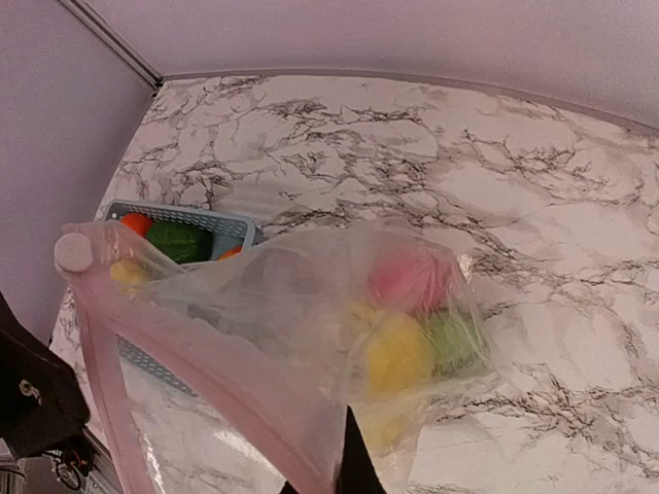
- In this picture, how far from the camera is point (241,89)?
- 58.2 centimeters
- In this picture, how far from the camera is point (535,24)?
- 30.5 centimeters
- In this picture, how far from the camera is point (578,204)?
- 33.7 centimeters
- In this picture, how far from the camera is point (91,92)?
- 61.0 centimeters
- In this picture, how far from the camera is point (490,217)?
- 37.2 centimeters
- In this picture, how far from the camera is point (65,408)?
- 6.4 centimeters
